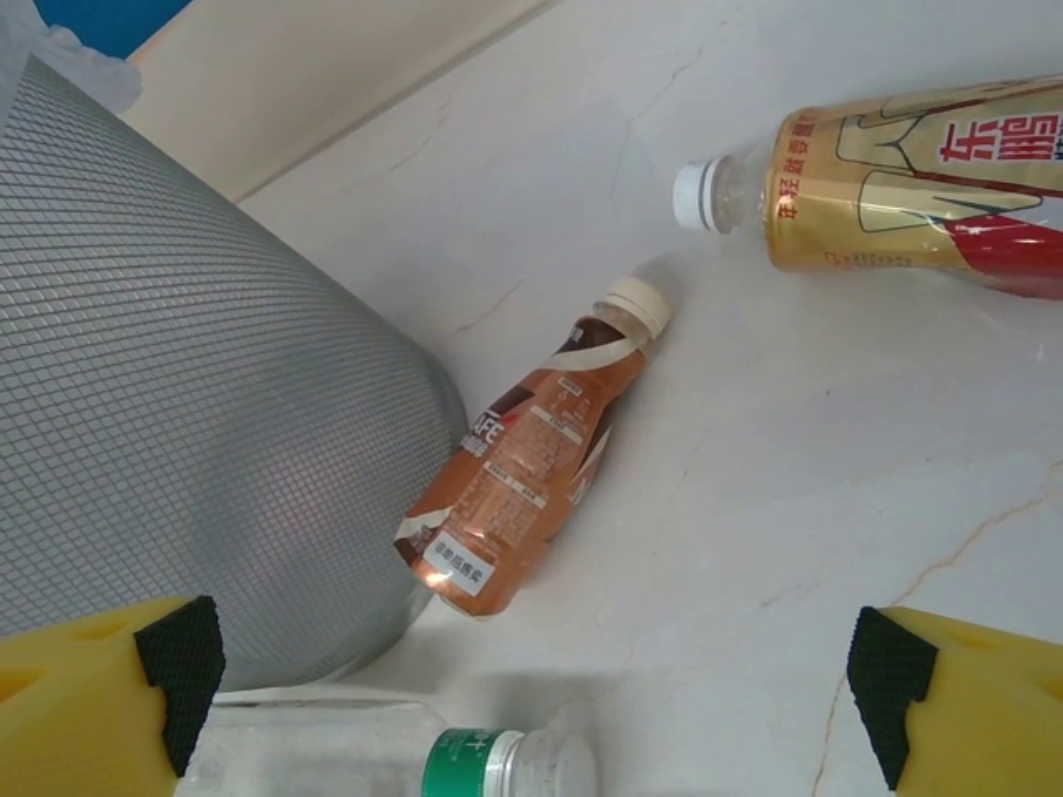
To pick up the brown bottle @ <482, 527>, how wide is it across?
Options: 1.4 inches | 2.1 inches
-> 2.1 inches
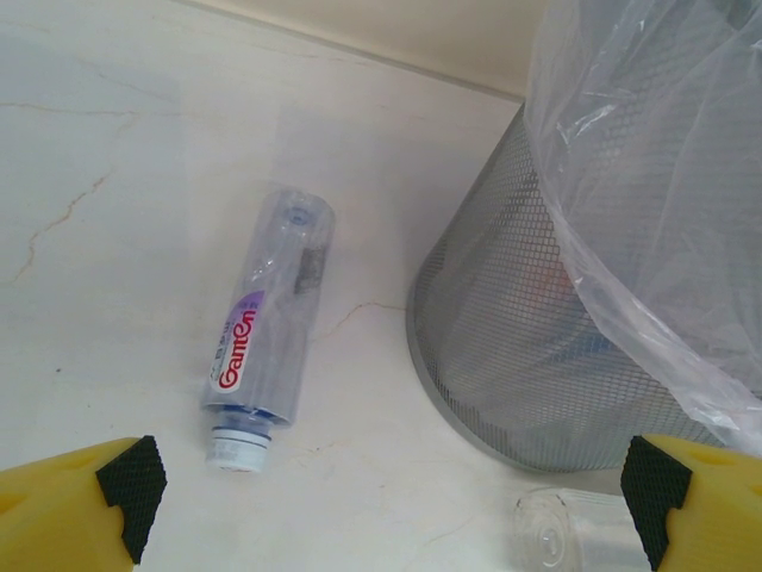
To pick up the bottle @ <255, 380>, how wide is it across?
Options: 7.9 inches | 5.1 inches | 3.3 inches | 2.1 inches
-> 2.1 inches
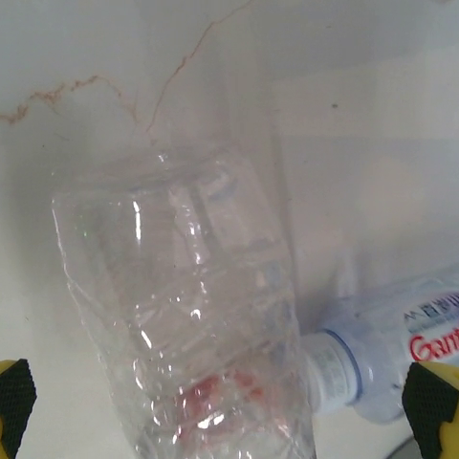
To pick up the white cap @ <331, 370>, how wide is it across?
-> 0.8 inches.
